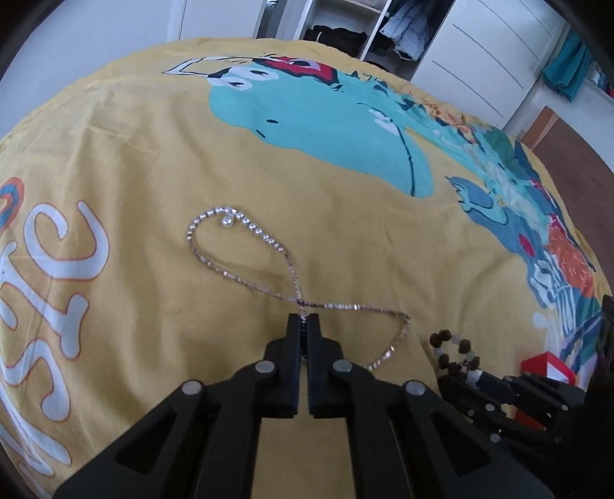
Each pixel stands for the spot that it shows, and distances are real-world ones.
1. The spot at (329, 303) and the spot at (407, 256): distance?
It's about 8.1 centimeters.
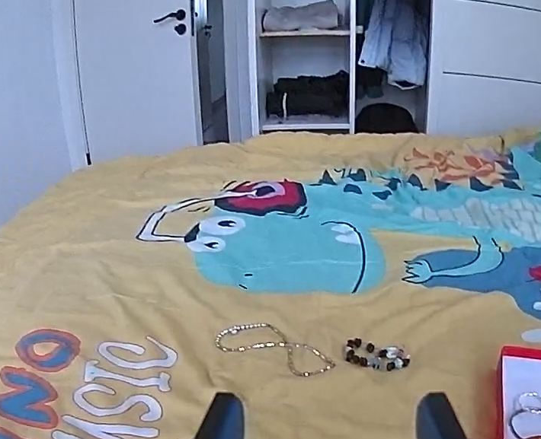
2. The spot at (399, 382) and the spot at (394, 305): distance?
It's about 14.9 centimeters.
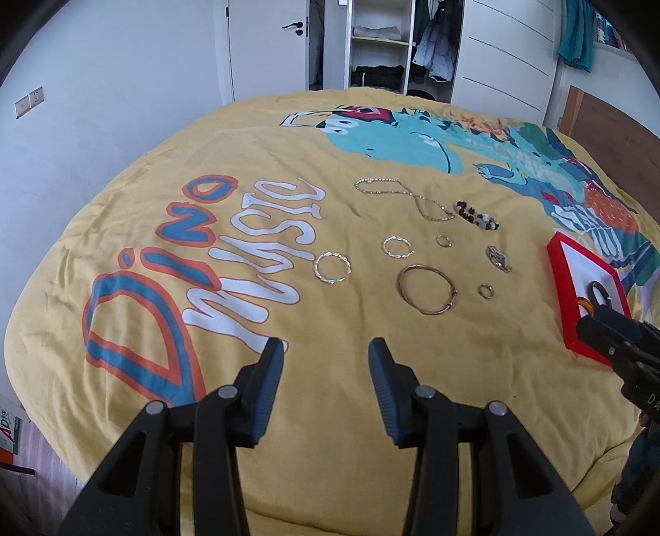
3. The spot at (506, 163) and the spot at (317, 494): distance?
It's about 78.4 centimeters.
